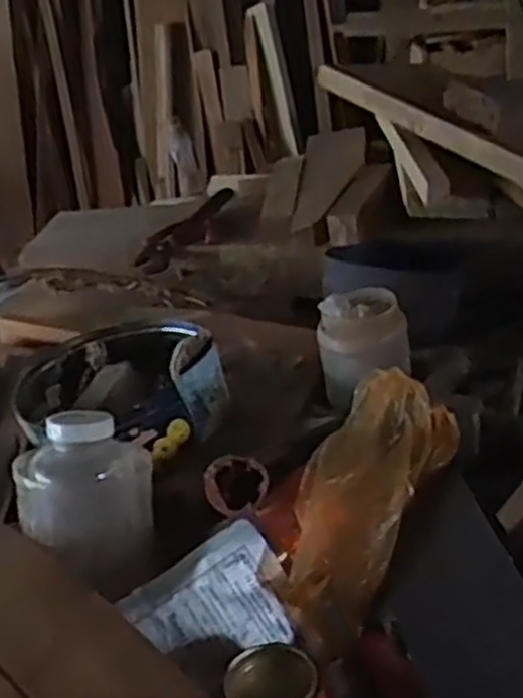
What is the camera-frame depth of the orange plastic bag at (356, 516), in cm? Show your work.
Edges: (423, 385), (295, 623)
Actual size across the line of sight ≈ 24.3 cm
Apparent size = √((423 - 295)² + (623 - 385)²) = 270 px
Focal length ≈ 780 px
Distance = focal length · actual size / apparent size = 780 · 24.3 / 270 = 70.2 cm
